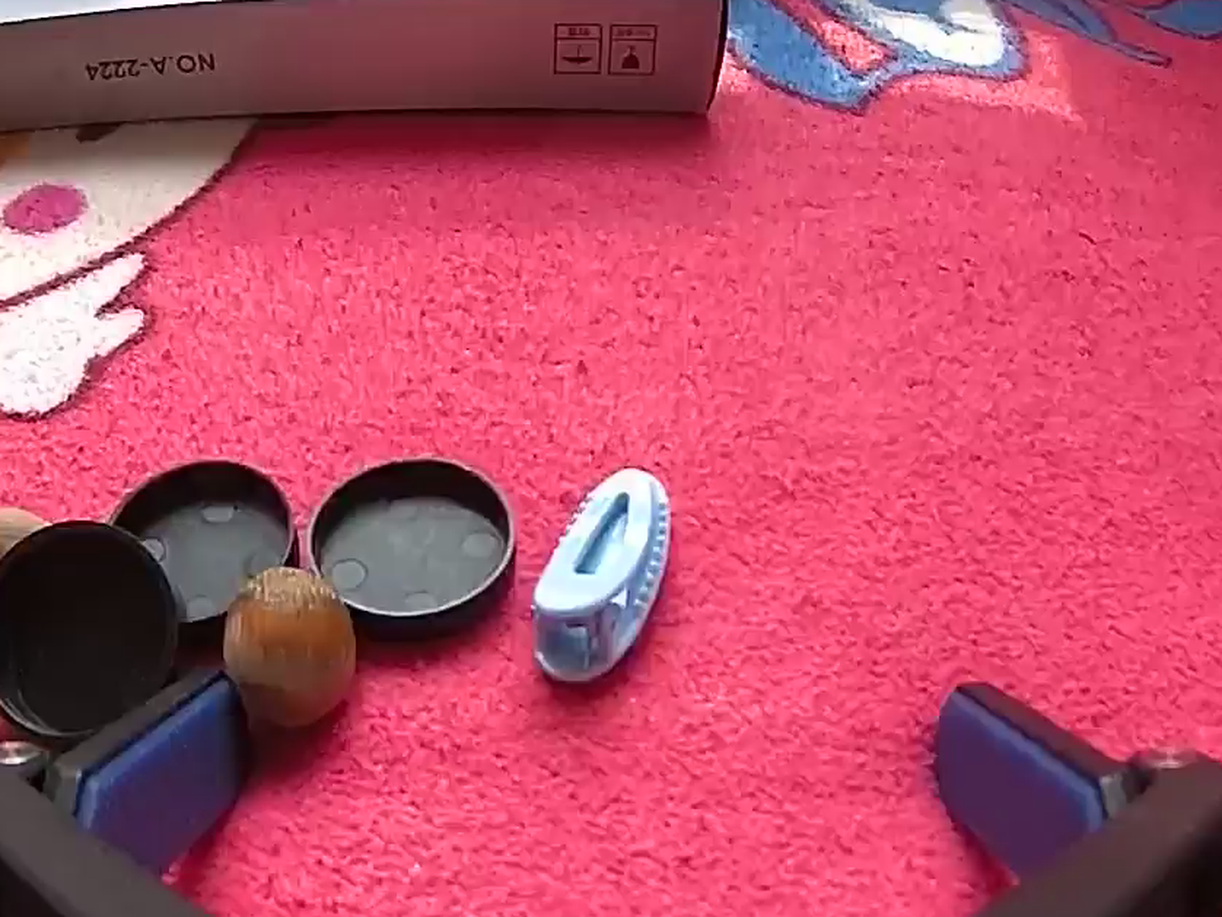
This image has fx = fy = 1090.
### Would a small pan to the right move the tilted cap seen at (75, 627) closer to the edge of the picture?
yes

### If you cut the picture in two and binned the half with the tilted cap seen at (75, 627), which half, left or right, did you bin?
left

